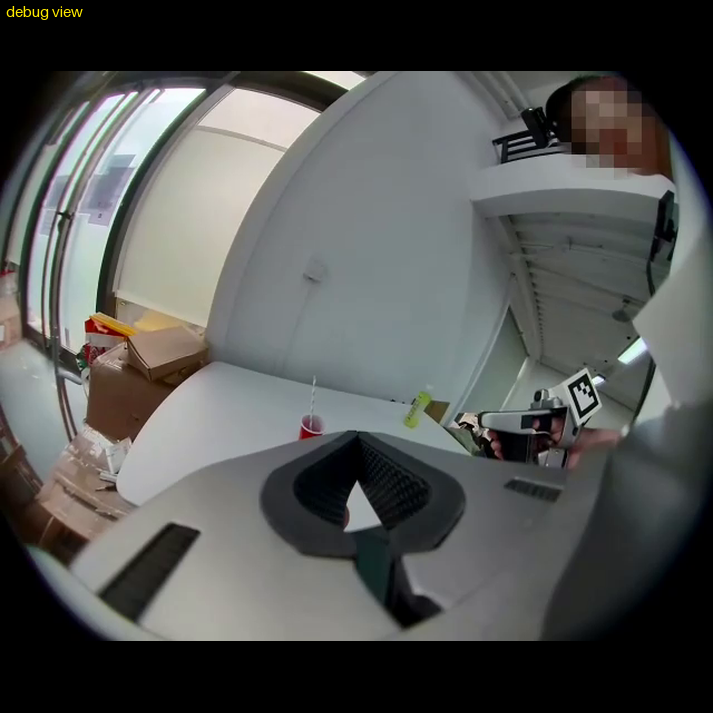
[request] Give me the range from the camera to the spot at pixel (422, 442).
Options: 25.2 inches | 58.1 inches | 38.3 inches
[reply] 25.2 inches
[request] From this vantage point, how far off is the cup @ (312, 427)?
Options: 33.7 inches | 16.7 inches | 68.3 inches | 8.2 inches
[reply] 16.7 inches
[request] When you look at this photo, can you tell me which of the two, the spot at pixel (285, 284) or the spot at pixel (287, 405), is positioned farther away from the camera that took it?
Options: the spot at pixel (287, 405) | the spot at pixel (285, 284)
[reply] the spot at pixel (285, 284)
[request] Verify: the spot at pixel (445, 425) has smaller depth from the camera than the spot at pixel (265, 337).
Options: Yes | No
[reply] No
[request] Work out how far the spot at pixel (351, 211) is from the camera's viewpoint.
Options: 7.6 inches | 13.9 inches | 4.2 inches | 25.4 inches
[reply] 25.4 inches
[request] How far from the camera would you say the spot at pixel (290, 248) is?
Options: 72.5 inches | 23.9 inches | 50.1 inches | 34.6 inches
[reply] 23.9 inches
